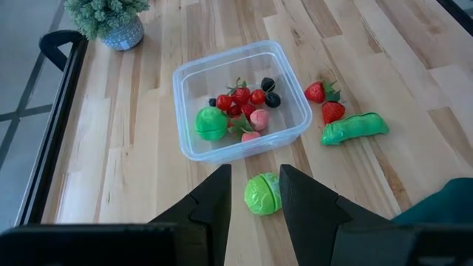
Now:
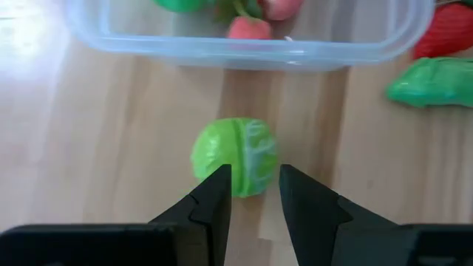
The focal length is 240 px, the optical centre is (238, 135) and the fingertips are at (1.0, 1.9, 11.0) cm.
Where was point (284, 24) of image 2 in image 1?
[264, 130]
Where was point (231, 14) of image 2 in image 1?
[241, 133]
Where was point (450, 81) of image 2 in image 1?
[340, 129]
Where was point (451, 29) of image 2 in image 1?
[330, 111]
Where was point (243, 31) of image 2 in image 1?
[248, 138]
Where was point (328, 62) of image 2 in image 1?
[288, 136]
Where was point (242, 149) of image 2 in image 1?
[267, 183]
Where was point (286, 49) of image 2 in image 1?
[270, 137]
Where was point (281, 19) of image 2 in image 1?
[262, 128]
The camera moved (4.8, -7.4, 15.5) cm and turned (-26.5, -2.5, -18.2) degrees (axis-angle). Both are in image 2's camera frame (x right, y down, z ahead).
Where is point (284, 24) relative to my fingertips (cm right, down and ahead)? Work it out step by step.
Match in image 1: (264, 130)
Lens distortion: small, but the parallax is too slight for a reliable depth
Depth by eye: about 17.4 cm
Right of the camera = (x - centre x) * depth / focal length = (284 - 238) * 17.4 / 240 = 3.3 cm
Down from the camera = (y - centre y) * depth / focal length = (24 - 135) * 17.4 / 240 = -8.0 cm
From the fingertips = (right, down, depth) - fingertips = (3.3, -8.0, 17.4) - (1.0, 1.9, 11.0) = (2.3, -9.9, 6.4) cm
Between the fingers? no
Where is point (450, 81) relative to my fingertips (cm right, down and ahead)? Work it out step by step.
Match in image 1: (340, 129)
Lens distortion: small
Corrected for the turn = (340, 129) rotated by (26.5, 2.5, 18.2) degrees = (378, 49)
Shift in x = 378 - 450 = -72 px
Pixels from centre = 378 - 238 = 140 px
Depth = (focal length * move right - pixels from centre * move ahead) / shift = (240 * 4.8 - 140 * 15.5) / (-72) = (1152 - 2170) / (-72) = -1018 / (-72) = 14.1 cm
Right of the camera: about 12.6 cm
Down from the camera: about -3.2 cm
From the fingertips = (right, down, depth) - fingertips = (12.6, -3.2, 14.1) - (1.0, 1.9, 11.0) = (11.6, -5.1, 3.1) cm
Between the fingers? no
